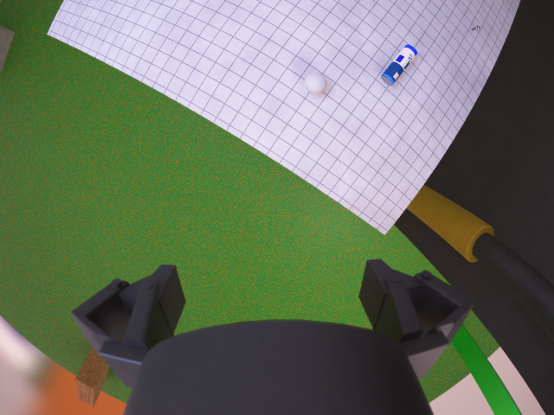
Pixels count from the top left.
* **lens-to-ball @ (315, 82) distance (m):** 0.272
* **direct distance point (282, 88)–the battery @ (399, 65) (m):** 0.167
* **estimated depth of point (421, 67) (m):** 0.286
* **point (91, 115) distance to camera (m):** 1.044
* **depth to the battery @ (399, 65) (m):** 0.269
* **point (282, 88) camera depth (m):** 0.300
* **nearest pick (point (192, 120), point (201, 60)):** point (201, 60)
* **point (124, 64) distance from viewpoint (m):** 0.271
